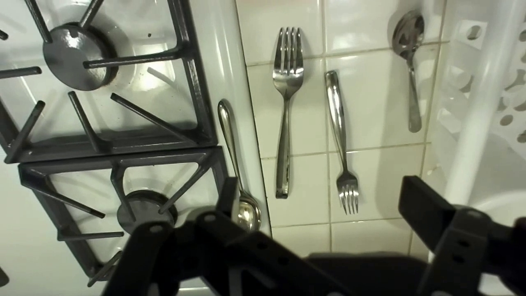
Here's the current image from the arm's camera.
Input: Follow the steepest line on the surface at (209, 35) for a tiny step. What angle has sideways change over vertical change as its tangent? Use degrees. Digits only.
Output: 85
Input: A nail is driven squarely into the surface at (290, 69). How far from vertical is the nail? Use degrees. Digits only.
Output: 5
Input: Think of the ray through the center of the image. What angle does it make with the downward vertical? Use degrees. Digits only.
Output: 30
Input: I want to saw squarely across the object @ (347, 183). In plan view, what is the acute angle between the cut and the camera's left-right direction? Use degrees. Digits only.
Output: 21
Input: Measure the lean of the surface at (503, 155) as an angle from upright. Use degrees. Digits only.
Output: 0
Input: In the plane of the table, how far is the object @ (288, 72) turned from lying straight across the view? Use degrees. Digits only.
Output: 89
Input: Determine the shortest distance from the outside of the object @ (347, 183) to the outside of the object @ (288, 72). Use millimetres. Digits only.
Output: 24
